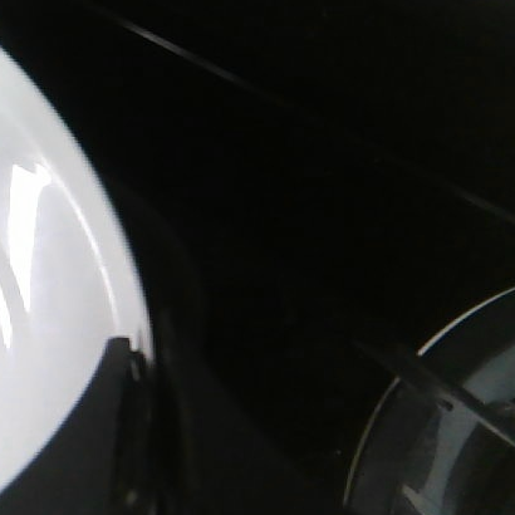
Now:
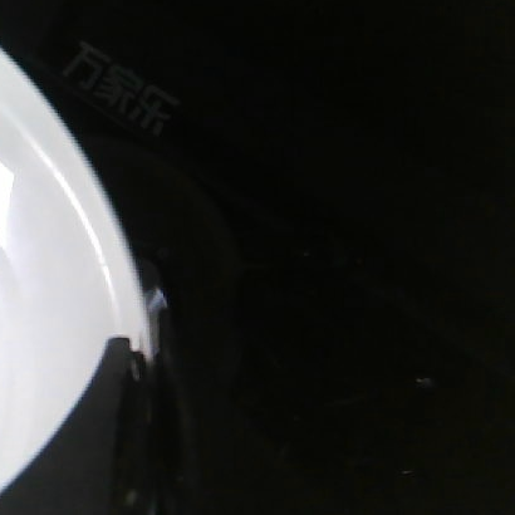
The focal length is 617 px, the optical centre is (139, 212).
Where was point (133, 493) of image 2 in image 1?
on the gripper
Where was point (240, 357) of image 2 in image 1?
out of view
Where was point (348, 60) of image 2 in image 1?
hidden
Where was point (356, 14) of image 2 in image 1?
hidden
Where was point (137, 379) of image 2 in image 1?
on the gripper
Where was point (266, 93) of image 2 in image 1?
hidden
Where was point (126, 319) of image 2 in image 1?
moved
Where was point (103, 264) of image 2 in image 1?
moved
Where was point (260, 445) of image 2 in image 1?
on the gripper
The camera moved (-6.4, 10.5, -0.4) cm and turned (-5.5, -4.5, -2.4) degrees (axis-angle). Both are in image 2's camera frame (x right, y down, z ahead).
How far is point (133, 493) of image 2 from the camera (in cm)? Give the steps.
Same point in image 1: it moves with the camera, so can't triangulate
Depth by eye ≈ 7.2 cm
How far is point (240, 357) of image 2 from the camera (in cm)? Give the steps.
Same point in image 1: out of view, so can't triangulate
Depth by eye ≈ 21.1 cm
